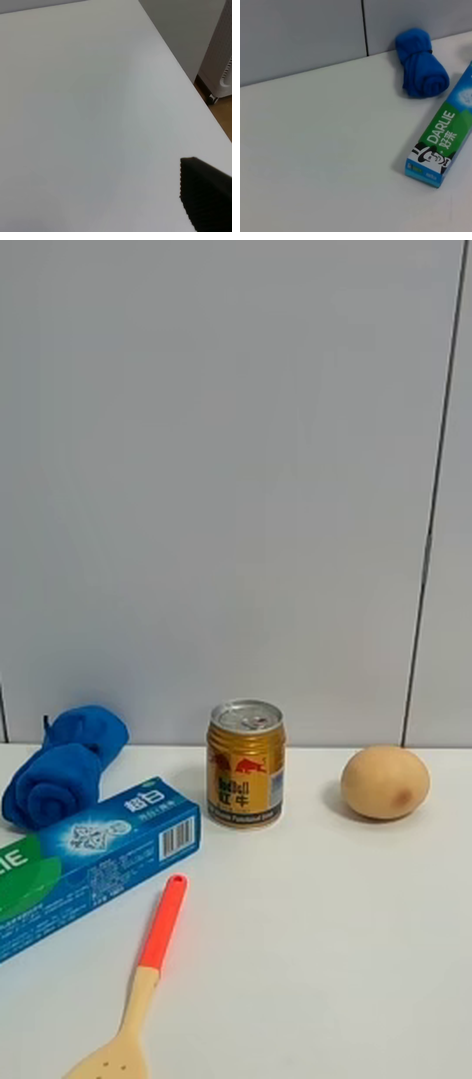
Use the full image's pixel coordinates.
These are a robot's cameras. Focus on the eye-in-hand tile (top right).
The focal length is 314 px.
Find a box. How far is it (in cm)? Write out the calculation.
Location: (452, 132)
Edges: (437, 112), (471, 132)
Span in pixels = √((471 - 437)² + (132 - 112)²) = 39 px
Physical span ≈ 5.8 cm
Distance = focal length · physical span / span in pixels = 314 · 5.8 / 39 = 46.7 cm
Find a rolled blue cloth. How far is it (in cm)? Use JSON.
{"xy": [421, 71], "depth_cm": 54.8}
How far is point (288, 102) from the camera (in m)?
0.63
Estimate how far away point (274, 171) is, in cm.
53.8
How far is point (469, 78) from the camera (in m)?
0.54
